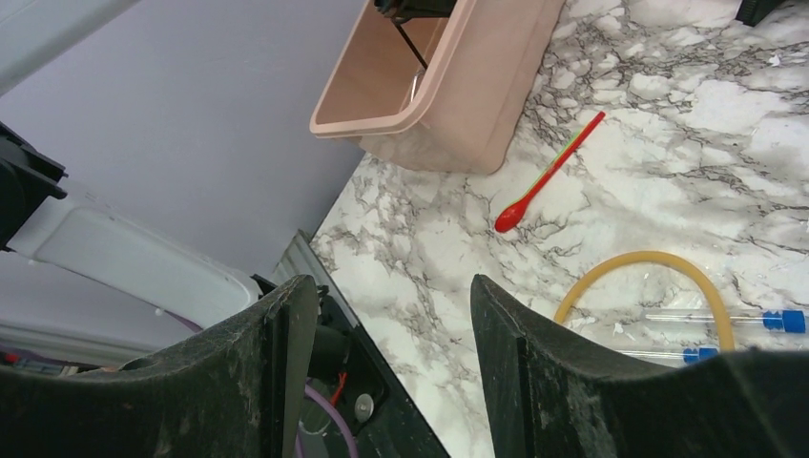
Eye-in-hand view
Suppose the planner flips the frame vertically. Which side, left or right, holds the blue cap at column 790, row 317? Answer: right
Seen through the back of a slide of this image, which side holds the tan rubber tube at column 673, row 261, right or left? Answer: left
